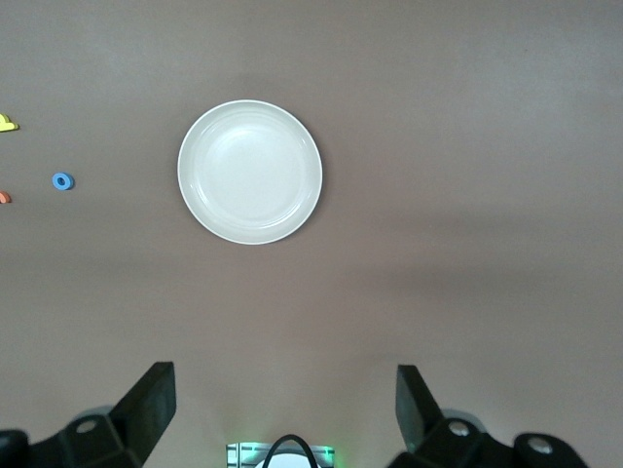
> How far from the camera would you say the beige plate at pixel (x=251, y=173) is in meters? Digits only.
0.536
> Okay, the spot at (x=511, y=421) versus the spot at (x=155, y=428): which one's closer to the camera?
spot at (x=155, y=428)
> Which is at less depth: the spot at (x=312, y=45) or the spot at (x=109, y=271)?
spot at (x=312, y=45)
